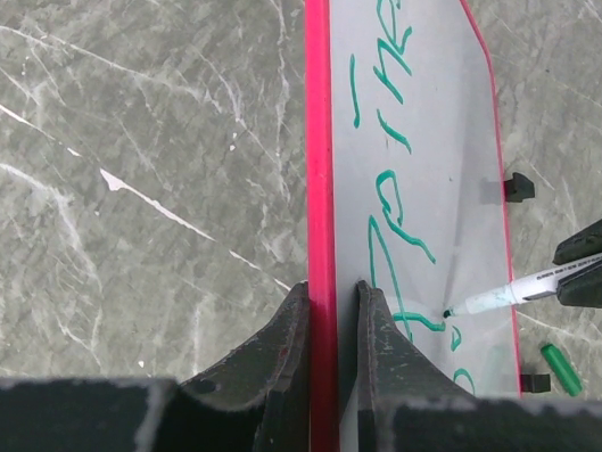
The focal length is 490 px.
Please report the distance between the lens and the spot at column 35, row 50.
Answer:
409 mm
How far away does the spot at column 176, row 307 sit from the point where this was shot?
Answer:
367 mm
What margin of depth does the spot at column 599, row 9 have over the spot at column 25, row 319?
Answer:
69 mm
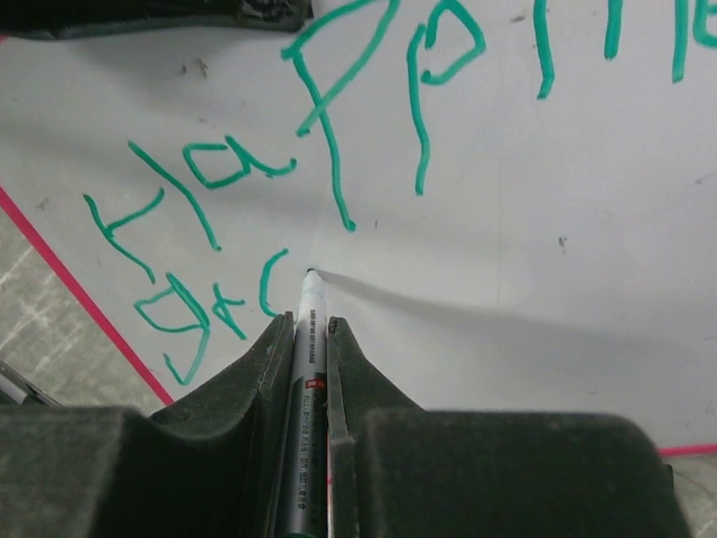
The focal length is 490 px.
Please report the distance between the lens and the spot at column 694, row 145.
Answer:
157 mm
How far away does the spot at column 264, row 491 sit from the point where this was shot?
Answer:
83 mm
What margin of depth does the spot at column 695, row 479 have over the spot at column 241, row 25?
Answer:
133 mm
